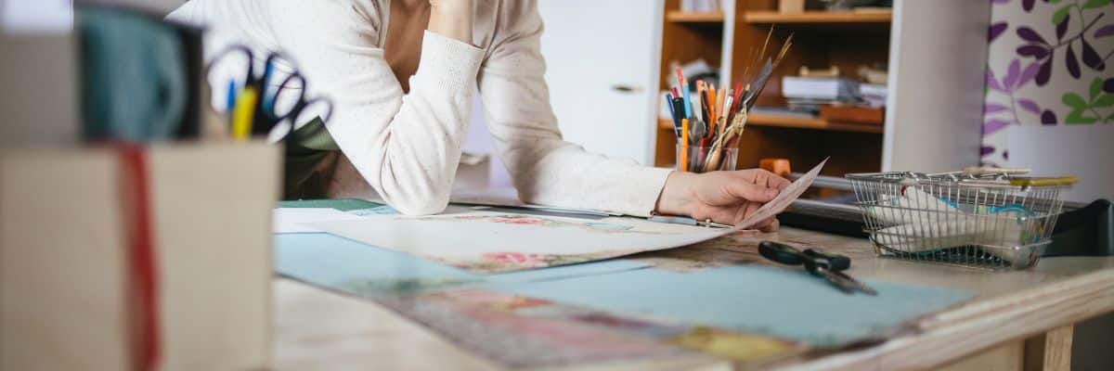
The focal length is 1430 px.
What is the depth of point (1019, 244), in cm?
147.3
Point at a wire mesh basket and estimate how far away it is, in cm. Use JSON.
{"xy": [960, 215], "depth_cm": 149.1}
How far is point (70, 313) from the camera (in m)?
0.948
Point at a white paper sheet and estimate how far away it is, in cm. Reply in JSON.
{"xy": [533, 234], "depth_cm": 160.0}
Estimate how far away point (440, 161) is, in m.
1.830
